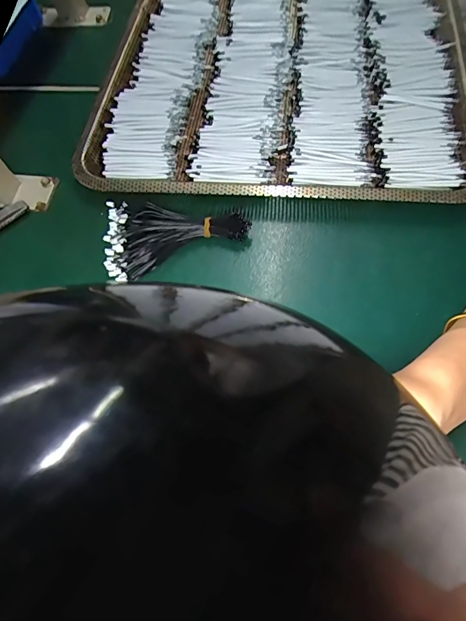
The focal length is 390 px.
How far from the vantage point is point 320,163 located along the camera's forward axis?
0.361 meters

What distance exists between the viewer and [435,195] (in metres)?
0.325

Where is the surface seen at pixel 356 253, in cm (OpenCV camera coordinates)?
(10.9, -5.1, 33.7)

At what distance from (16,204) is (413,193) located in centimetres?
36.5

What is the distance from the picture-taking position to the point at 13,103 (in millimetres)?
471

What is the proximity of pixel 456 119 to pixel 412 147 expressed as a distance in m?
0.064

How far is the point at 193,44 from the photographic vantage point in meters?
0.461

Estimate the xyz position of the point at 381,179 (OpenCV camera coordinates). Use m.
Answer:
(0.137, -0.121, 0.352)

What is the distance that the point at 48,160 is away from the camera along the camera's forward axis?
1.375 feet

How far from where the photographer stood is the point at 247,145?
1.233ft

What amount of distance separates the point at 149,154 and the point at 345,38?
0.269m

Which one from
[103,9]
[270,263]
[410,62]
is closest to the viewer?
[270,263]

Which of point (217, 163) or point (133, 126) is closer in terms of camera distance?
point (217, 163)

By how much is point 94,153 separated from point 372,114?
0.919 ft

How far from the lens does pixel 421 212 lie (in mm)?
333

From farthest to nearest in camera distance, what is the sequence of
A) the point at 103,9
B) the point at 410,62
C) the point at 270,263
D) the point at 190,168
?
the point at 103,9 → the point at 410,62 → the point at 190,168 → the point at 270,263

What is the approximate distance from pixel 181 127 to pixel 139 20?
0.196 metres

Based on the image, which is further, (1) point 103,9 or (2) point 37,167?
(1) point 103,9

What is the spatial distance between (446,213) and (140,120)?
31.2 centimetres

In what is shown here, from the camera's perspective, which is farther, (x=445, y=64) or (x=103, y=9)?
(x=103, y=9)

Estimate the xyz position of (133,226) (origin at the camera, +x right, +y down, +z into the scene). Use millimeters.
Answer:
(-86, -74, 351)

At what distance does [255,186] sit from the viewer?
35.3 cm

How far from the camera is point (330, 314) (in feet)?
1.037
